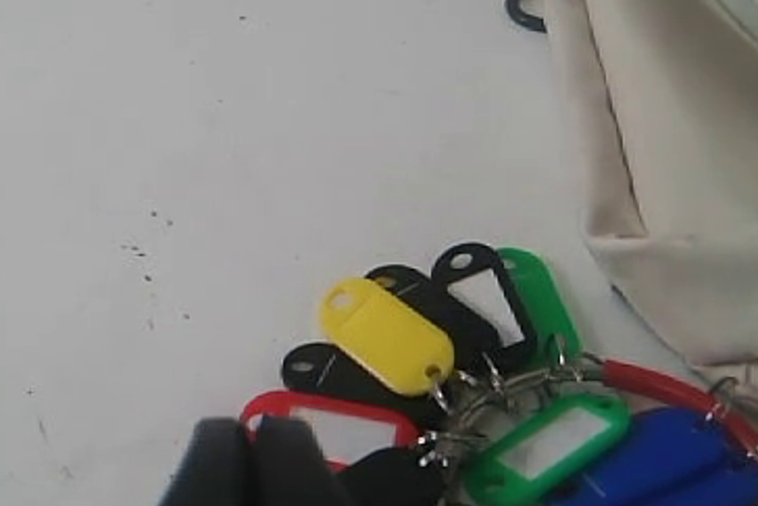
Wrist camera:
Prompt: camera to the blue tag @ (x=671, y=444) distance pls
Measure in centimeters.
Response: The camera is 25.2 cm from the blue tag @ (x=671, y=444).

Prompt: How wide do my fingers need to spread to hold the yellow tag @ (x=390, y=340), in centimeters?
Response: roughly 2.0 cm

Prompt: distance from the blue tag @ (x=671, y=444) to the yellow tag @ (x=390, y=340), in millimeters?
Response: roughly 73 mm

